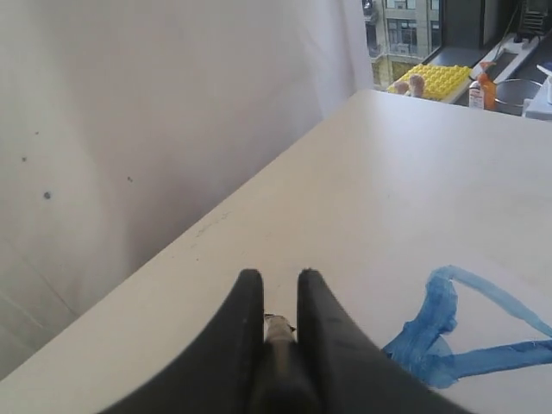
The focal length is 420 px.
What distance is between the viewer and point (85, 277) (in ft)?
2.30

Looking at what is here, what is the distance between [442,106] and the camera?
0.81 metres

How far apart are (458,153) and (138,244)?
56.4cm

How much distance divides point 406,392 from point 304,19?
0.87 metres

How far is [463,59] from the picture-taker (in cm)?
228.7

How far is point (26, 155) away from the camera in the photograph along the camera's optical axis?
0.58 metres

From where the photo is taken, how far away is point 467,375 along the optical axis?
16.93 inches

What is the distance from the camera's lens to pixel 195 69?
71.7 cm

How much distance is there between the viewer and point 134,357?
1.845ft

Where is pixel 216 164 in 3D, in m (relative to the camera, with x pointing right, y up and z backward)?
(-0.113, 0.044, -0.814)

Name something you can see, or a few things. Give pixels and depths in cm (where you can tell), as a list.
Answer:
- brush [276, 328]
- blue triangle [435, 337]: 46.8 cm

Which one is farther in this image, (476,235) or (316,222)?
(316,222)

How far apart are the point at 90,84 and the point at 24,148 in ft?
0.41

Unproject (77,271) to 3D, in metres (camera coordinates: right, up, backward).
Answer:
(-0.319, -0.135, -0.689)

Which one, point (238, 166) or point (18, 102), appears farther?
point (238, 166)

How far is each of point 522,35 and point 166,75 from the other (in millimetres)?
2304

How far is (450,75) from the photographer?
207.9cm

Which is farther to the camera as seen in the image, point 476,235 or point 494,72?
point 494,72
